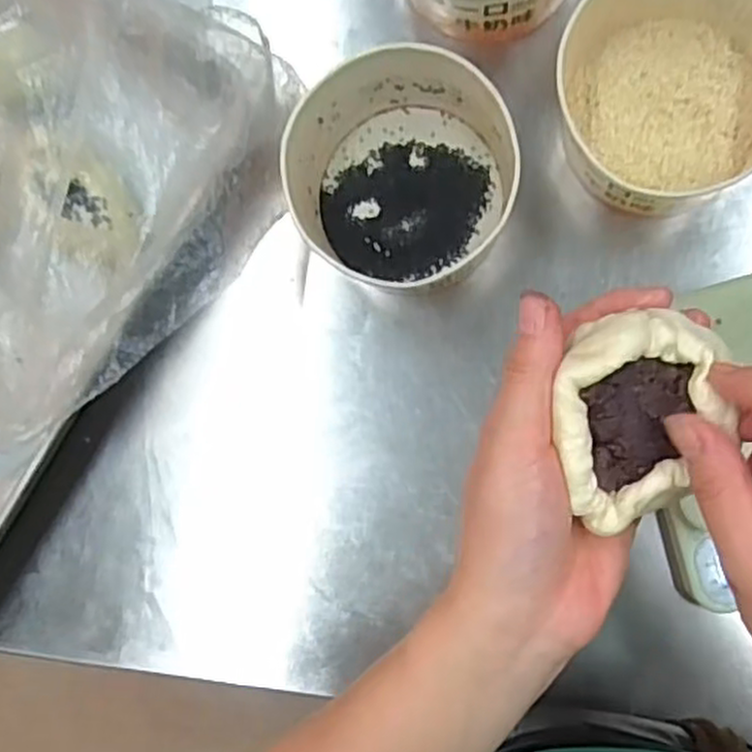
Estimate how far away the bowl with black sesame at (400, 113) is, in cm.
45.9
